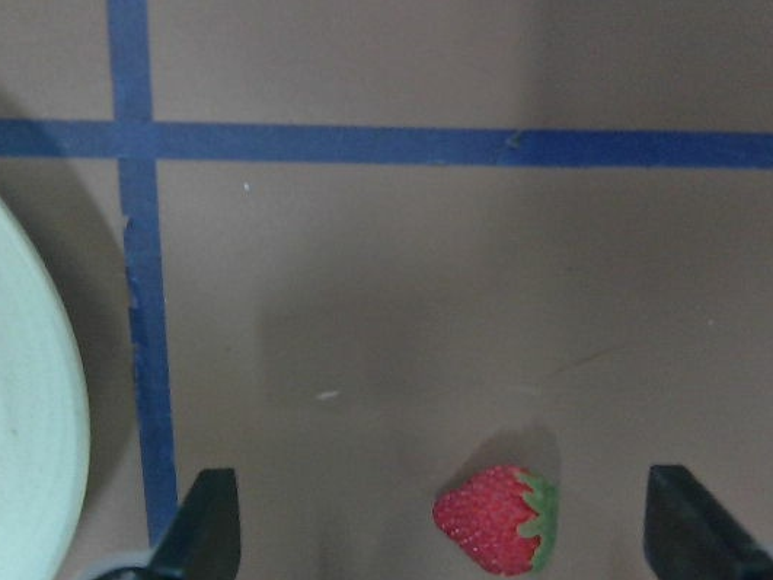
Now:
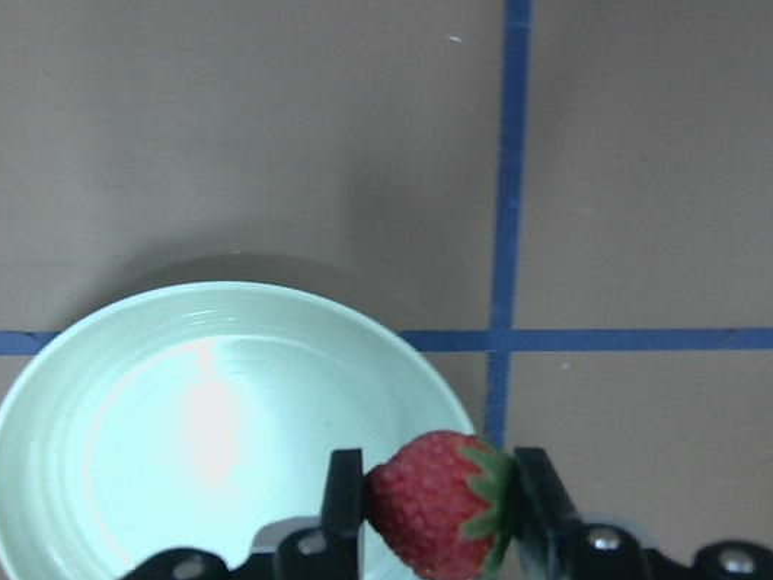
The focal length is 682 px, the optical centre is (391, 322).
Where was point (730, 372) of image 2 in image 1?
[512, 205]
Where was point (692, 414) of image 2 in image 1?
[460, 274]
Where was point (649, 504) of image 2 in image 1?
[412, 421]
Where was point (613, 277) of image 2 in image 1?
[304, 34]
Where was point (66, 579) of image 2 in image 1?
out of view
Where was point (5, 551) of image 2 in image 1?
out of view
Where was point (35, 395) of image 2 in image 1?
out of view
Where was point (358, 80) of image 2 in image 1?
out of view
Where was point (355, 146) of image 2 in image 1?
out of view
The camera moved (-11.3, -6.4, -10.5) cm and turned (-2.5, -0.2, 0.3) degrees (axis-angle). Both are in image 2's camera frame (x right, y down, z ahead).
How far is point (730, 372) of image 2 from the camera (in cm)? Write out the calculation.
Same point in image 1: (512, 205)
Lens distortion: small
Corrected for the turn = (512, 205) rotated by (2.5, 0.2, -0.3) degrees = (515, 173)
Parallax in x = 515 - 730 = -215 px
Pixels from centre = 515 - 391 = 124 px
Depth = (focal length * move right - pixels from centre * move ahead) / parallax = (682 * (-11.3) - 124 * (-10.5)) / (-215) = (-7706.6 - (-1302)) / (-215) = -6404.6 / (-215) = 29.8 cm
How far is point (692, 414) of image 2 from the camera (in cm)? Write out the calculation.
Same point in image 1: (460, 274)
Lens distortion: small
Corrected for the turn = (460, 274) rotated by (2.5, 0.2, -0.3) degrees = (462, 244)
Parallax in x = 462 - 692 = -230 px
Pixels from centre = 462 - 391 = 71 px
Depth = (focal length * move right - pixels from centre * move ahead) / parallax = (682 * (-11.3) - 71 * (-10.5)) / (-230) = (-7706.6 - (-745.5)) / (-230) = -6961.1 / (-230) = 30.3 cm
